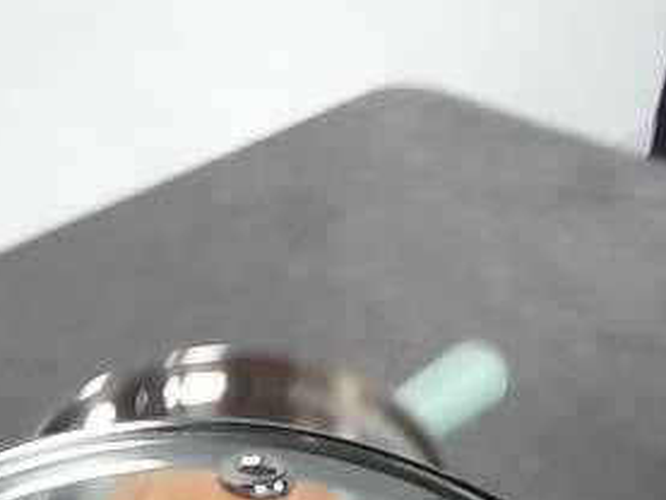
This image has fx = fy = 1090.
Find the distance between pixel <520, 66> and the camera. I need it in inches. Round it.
Depth: 51 inches.
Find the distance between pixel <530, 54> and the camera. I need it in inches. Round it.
Depth: 51 inches.
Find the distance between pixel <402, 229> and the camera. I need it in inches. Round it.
Depth: 34 inches.
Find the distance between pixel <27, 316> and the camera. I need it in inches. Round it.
Depth: 28 inches.
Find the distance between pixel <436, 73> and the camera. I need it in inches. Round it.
Depth: 46 inches.
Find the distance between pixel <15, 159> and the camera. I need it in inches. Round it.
Depth: 30 inches.
